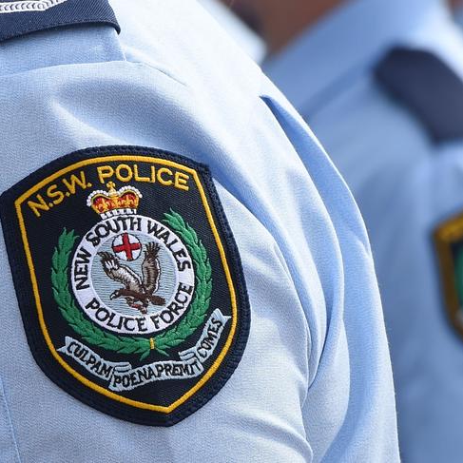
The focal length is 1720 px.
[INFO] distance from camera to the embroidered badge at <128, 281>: 0.653 metres.
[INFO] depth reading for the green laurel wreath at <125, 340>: 0.653 metres.
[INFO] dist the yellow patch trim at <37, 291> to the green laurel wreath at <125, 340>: 0.038 metres.
